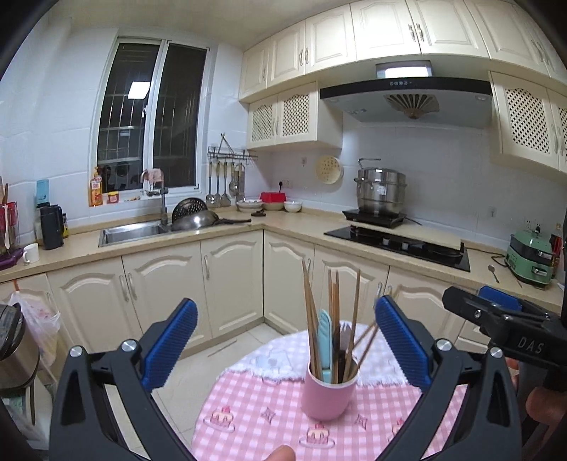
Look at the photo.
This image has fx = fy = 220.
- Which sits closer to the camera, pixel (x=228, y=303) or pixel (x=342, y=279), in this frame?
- pixel (x=342, y=279)
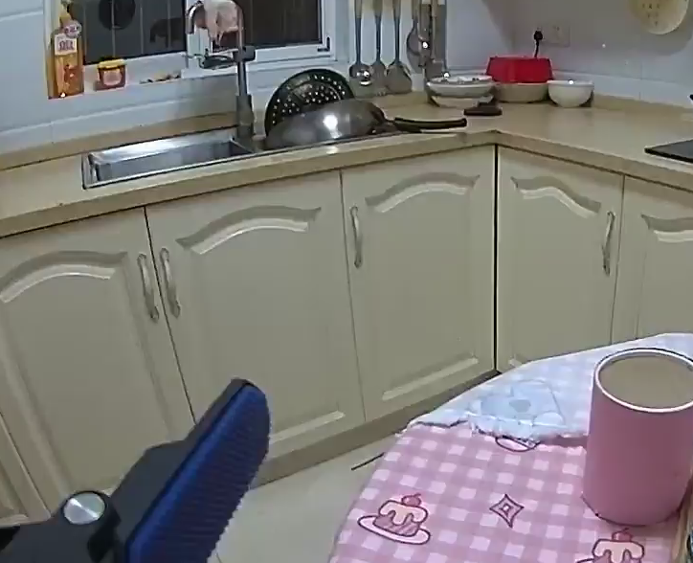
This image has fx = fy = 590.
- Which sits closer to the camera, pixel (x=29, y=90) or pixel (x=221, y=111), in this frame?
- pixel (x=29, y=90)
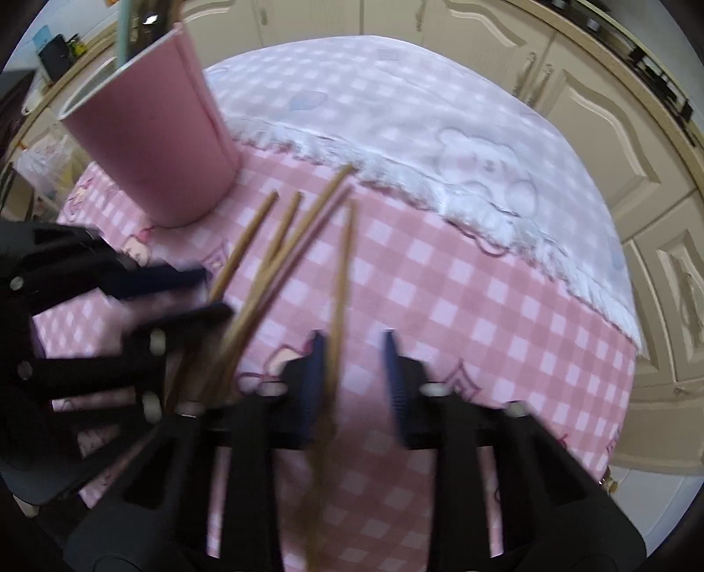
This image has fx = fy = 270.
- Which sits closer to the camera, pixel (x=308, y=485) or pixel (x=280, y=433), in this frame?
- pixel (x=280, y=433)
